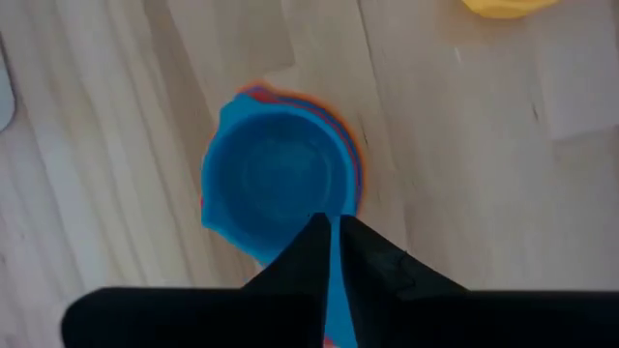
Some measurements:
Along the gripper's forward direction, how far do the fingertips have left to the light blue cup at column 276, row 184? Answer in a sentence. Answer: The forward distance from the fingertips along the gripper's axis to the light blue cup at column 276, row 184 is 5.3 centimetres.
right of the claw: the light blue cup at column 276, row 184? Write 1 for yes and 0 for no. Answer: 0
